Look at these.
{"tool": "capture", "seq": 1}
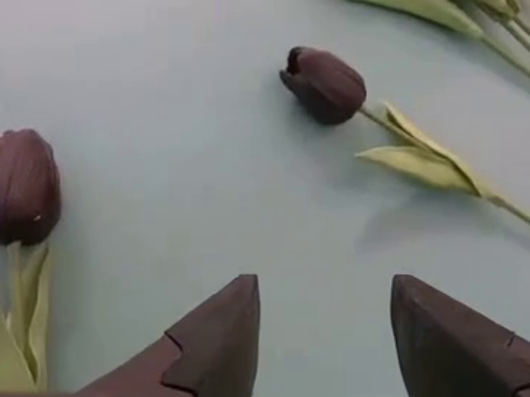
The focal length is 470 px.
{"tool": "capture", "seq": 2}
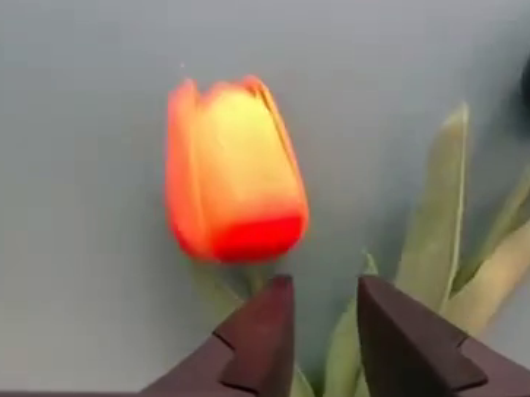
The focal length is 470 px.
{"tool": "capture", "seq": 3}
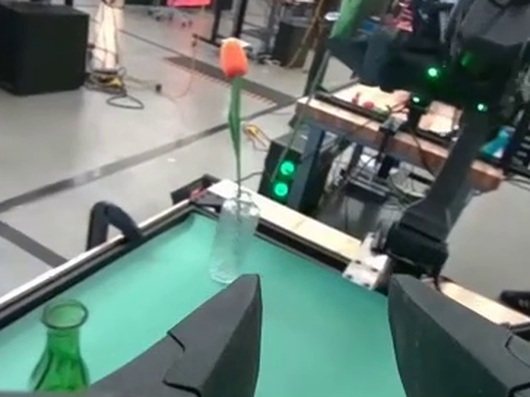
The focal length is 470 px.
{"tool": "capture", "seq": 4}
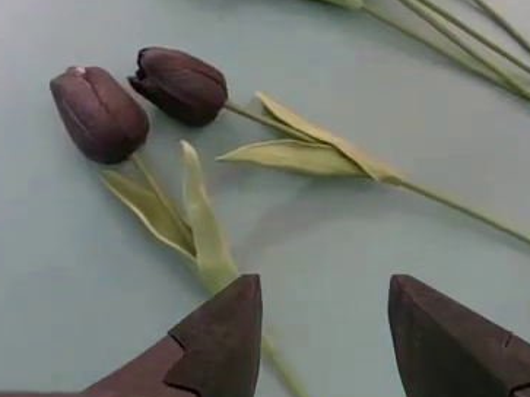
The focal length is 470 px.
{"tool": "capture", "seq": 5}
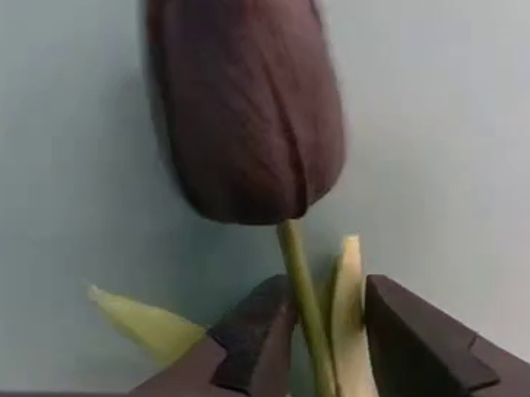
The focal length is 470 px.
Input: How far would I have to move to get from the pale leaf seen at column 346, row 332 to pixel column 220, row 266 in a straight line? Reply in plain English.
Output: Roughly 29 millimetres in a straight line.
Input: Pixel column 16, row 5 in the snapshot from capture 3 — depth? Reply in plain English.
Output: About 3289 millimetres.
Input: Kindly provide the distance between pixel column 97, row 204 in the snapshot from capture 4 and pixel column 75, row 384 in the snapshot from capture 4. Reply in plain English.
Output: Just about 79 millimetres.
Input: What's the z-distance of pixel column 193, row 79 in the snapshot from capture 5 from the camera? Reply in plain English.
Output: That's 65 millimetres.
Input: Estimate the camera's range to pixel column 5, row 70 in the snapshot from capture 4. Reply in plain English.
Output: Pixel column 5, row 70 in the snapshot from capture 4 sits about 231 millimetres away.
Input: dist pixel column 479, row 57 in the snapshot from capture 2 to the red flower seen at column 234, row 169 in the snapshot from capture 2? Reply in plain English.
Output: Approximately 79 millimetres.
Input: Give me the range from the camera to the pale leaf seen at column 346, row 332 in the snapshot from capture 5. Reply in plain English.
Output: The pale leaf seen at column 346, row 332 in the snapshot from capture 5 sits about 96 millimetres away.
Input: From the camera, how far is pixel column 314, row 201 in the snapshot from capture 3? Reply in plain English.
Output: Pixel column 314, row 201 in the snapshot from capture 3 sits about 2422 millimetres away.
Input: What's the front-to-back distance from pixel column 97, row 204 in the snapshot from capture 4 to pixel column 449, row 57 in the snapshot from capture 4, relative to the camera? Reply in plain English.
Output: Pixel column 449, row 57 in the snapshot from capture 4 sits 100 millimetres further back.
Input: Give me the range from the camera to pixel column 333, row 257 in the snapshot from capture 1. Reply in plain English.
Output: Close to 246 millimetres.
